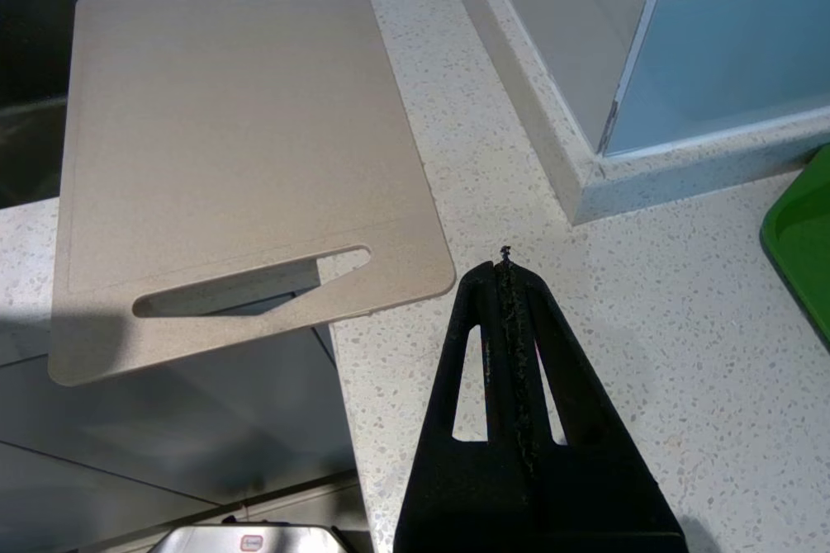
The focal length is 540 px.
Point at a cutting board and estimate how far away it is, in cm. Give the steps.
Location: (244, 167)
Endpoints: (61, 196), (404, 113)
Apparent span = sqrt((404 - 61)^2 + (196 - 113)^2) = 353 px
True span ≈ 24.9 cm
Depth = focal length * true span / apparent span = 540 * 24.9 / 353 = 38.1 cm
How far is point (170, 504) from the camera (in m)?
0.846
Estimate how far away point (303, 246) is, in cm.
34.8
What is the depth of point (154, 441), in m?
0.587
